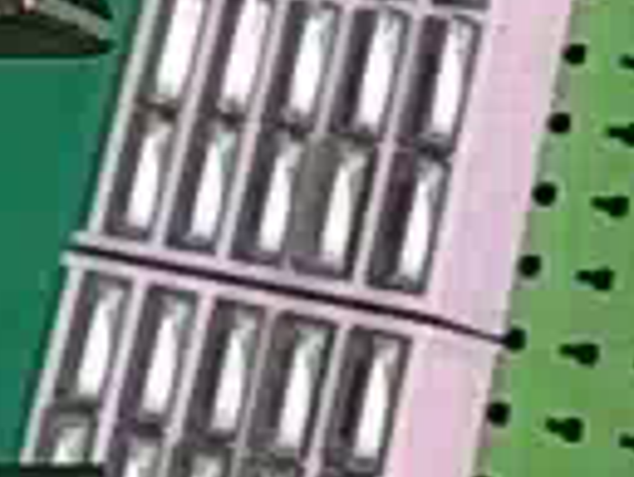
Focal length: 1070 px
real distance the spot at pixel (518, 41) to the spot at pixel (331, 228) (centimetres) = 16.0
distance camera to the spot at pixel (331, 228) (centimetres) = 59.0
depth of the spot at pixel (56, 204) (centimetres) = 64.3
